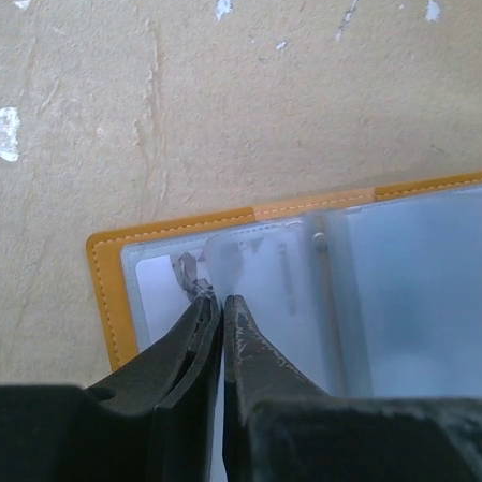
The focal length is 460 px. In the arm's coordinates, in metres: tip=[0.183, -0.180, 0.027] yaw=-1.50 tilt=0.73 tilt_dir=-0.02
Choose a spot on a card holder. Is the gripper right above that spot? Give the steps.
Card holder: pixel (394, 282)
Going straight down, the gripper lands at: (219, 293)
Gap right in the image ≈ 0.060 m
Gap up in the image ≈ 0.005 m
Image right, in the arm's axes = (cos(yaw), sin(yaw)) = (cos(-1.50), sin(-1.50)) = (0.071, -0.997)
Image up, in the arm's axes = (-sin(yaw), cos(yaw)) = (0.997, 0.071)
Move = gap right · image right + gap up · image up = 0.060 · (0.071, -0.997) + 0.005 · (0.997, 0.071) = (0.009, -0.059) m
New position = tip + move = (0.183, -0.180) + (0.009, -0.059) = (0.192, -0.239) m
Distance to move = √(0.009² + (-0.059)²) = 0.060 m
Lined up (within 0.02 m)? 0.060 ≥ 0.02, so no
